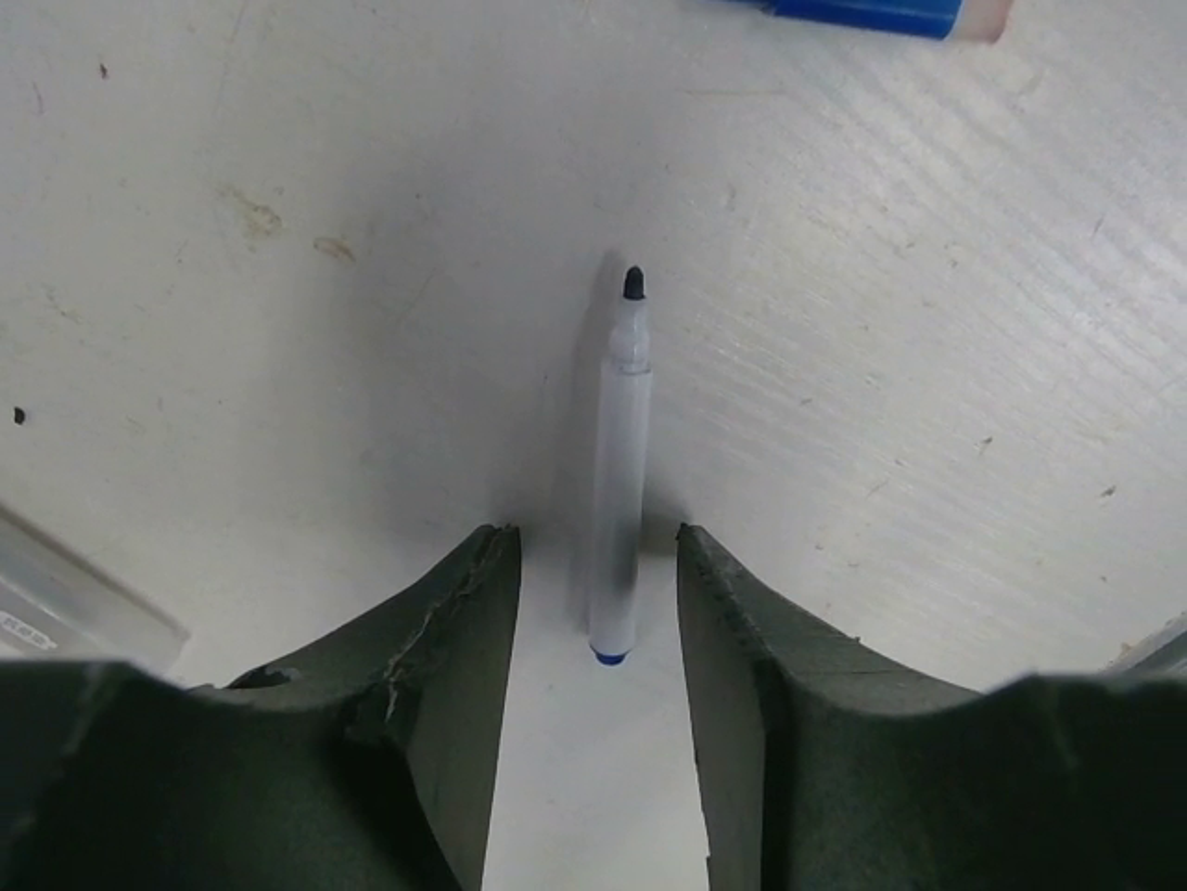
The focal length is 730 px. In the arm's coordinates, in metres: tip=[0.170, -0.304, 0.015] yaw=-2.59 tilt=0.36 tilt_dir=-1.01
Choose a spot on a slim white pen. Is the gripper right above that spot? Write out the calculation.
Slim white pen: at (624, 400)
Going straight down, the gripper lands at: (594, 540)
Gap right in the image ≈ 0.006 m
Gap up in the image ≈ 0.032 m
Image right, in the arm's axes = (cos(yaw), sin(yaw)) = (cos(-2.59), sin(-2.59)) = (-0.852, -0.524)
Image up, in the arm's axes = (-sin(yaw), cos(yaw)) = (0.524, -0.852)
Move = gap right × image right + gap up × image up = 0.006 × (-0.852, -0.524) + 0.032 × (0.524, -0.852) = (0.012, -0.030) m
Target = tip + move = (0.170, -0.304) + (0.012, -0.030) = (0.182, -0.334) m
Length of the move = √(0.012² + (-0.030)²) = 0.032 m
Lined up (within 0.02 m)? 0.032 ≥ 0.02, so no
